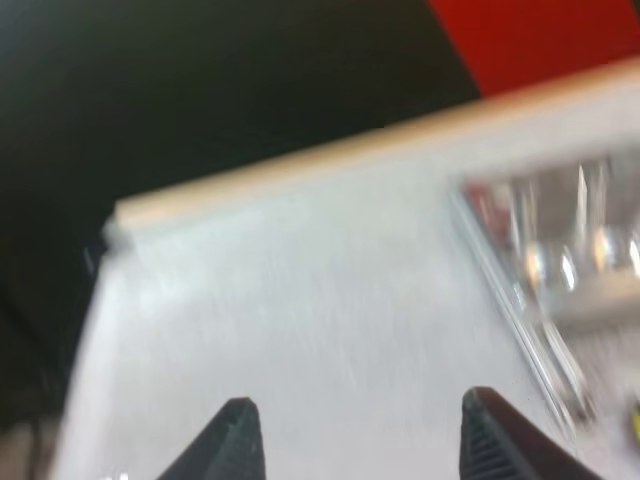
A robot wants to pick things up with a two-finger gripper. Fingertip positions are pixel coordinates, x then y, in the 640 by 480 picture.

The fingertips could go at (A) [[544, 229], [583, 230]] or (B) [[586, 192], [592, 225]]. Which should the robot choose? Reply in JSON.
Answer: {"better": "B", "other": "misses"}

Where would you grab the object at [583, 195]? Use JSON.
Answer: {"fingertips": [[562, 209], [615, 207]]}

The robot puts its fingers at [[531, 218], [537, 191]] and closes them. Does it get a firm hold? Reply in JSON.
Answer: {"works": false, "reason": "misses"}

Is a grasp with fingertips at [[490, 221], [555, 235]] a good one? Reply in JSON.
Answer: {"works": true}

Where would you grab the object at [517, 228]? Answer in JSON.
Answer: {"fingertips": [[493, 220], [555, 233]]}

